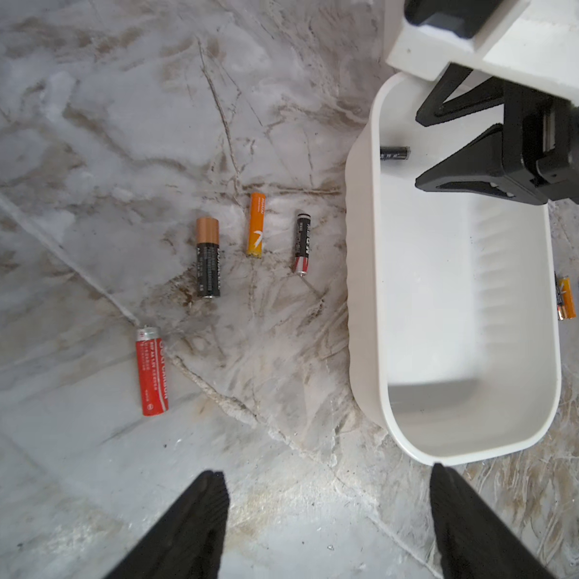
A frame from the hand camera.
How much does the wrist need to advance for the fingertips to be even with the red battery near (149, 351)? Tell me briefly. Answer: Estimated 0.095 m.
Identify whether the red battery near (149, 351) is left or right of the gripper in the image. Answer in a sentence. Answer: It's left for the red battery near (149, 351).
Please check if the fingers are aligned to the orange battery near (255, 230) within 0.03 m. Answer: no
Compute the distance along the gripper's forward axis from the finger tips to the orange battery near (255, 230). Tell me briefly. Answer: Something like 0.156 m.
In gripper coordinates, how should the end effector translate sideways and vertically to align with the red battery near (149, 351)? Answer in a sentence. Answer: Move the gripper 0.105 m to the left and 0.022 m down.
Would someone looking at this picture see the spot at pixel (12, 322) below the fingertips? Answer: No.
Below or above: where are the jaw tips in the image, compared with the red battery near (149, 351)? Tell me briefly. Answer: The jaw tips appear below the red battery near (149, 351) in the image.
